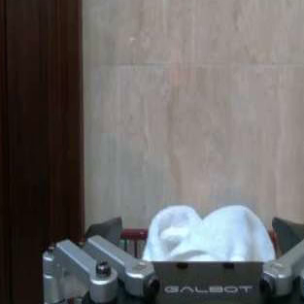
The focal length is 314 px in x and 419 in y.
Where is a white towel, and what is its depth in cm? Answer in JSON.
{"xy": [207, 235], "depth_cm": 40.4}
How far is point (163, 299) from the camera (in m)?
0.122
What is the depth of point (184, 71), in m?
0.521
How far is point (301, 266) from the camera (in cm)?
14.1
